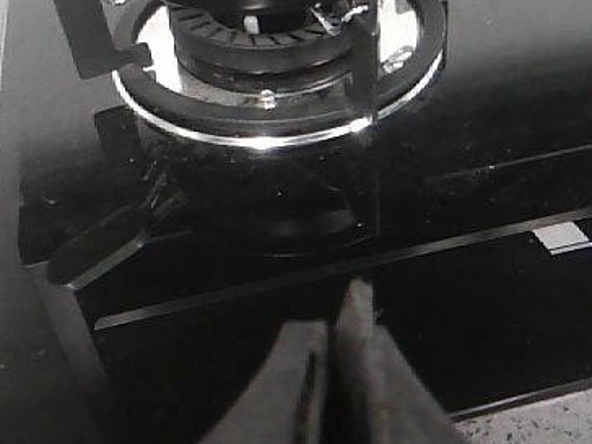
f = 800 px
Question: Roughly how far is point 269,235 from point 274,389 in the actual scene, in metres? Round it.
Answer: Roughly 0.23 metres.

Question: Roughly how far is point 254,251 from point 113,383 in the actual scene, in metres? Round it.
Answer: Roughly 0.08 metres.

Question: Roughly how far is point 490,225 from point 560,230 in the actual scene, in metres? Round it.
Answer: Roughly 0.03 metres.

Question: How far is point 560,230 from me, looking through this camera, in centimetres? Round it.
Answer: Roughly 32 centimetres.

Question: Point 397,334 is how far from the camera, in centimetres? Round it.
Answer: Roughly 29 centimetres.

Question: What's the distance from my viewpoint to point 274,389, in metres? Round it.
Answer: Roughly 0.10 metres.

